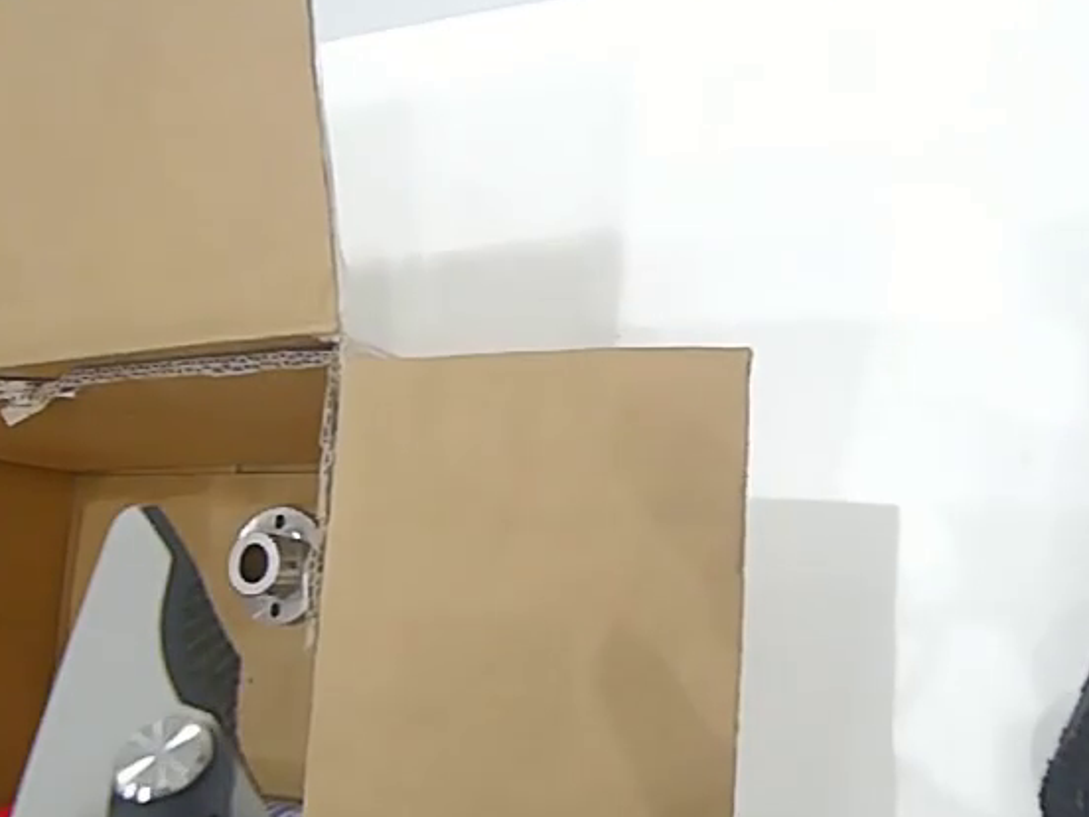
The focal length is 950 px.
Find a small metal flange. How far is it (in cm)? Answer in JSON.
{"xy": [269, 561], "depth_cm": 42.8}
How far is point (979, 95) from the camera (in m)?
0.376
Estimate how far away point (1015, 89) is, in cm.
37.1
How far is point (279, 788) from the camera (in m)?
0.432
